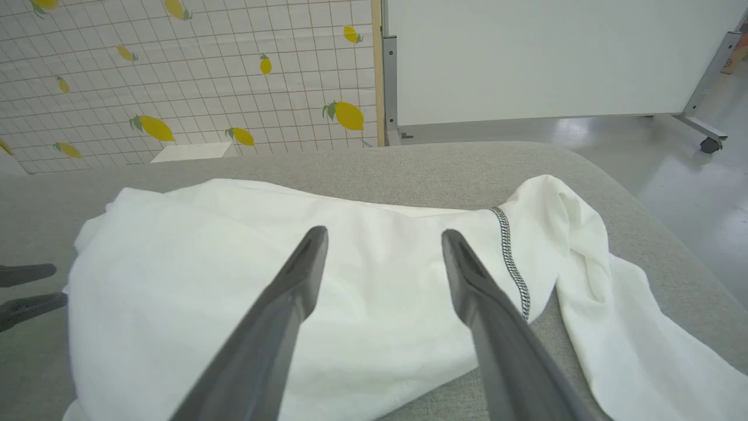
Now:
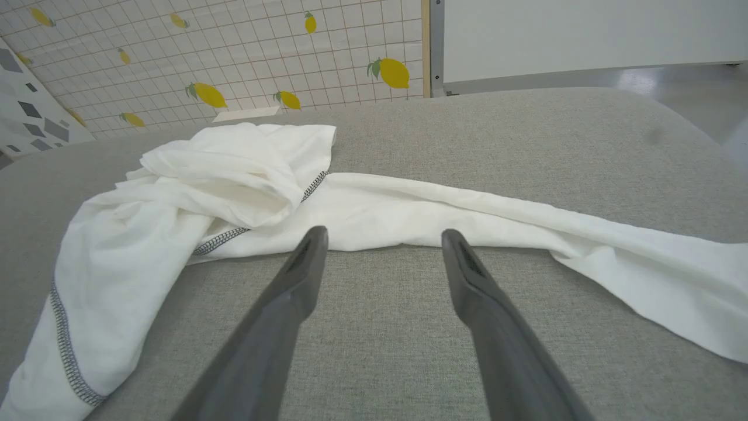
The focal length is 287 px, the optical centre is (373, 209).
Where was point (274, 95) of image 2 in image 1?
[227, 130]
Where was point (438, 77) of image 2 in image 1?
[392, 120]
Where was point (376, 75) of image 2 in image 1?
[331, 116]
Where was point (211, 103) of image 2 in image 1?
[157, 137]
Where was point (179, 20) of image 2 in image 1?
[126, 53]
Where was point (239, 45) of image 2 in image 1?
[190, 81]
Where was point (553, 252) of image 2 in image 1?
hidden
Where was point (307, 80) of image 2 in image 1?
[261, 118]
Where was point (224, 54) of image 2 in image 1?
[173, 89]
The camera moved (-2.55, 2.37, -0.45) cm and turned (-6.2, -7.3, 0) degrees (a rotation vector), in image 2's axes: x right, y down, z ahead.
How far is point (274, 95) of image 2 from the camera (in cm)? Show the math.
In image 1: (227, 130)
Lens distortion: small
Without the rotation = (227, 130) rotated by (6.2, 7.3, 0) degrees = (266, 101)
Parallax in x = 266 - 274 = -8 px, too small to triangulate
Depth ~ 89.2 cm
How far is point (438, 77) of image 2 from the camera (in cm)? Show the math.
In image 1: (392, 120)
Lens distortion: small
Without the rotation = (392, 120) rotated by (6.2, 7.3, 0) degrees = (431, 83)
Parallax in x = 431 - 438 = -7 px, too small to triangulate
Depth ~ 95.0 cm
